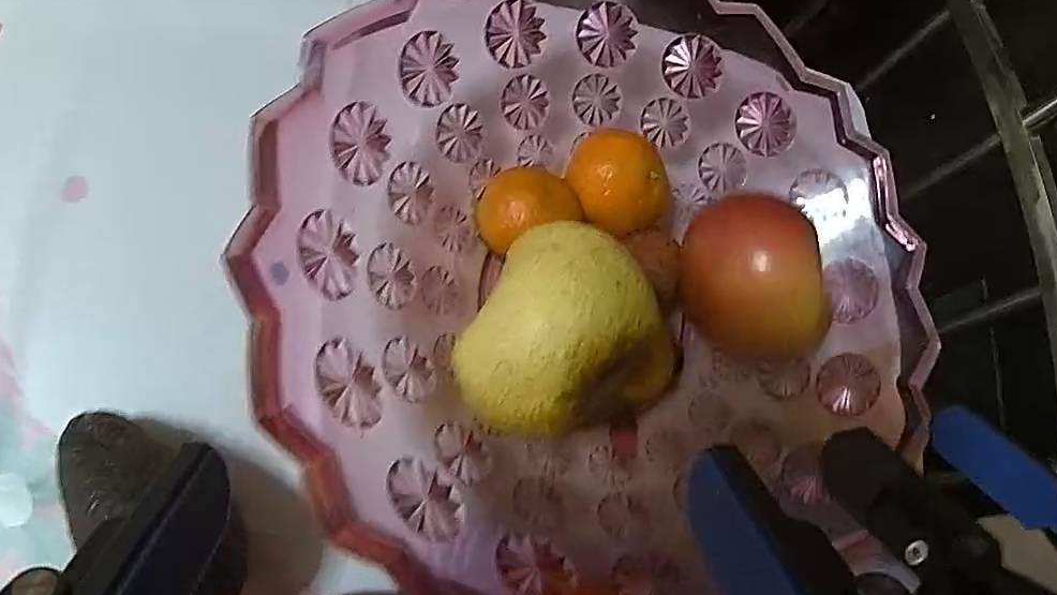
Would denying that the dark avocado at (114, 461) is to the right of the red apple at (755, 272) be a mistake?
no
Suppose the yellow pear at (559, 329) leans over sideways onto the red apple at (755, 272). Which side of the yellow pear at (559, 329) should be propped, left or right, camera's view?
right
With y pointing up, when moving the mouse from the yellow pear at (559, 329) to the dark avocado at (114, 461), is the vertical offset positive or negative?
negative
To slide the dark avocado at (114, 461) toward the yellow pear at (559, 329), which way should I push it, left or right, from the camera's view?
right
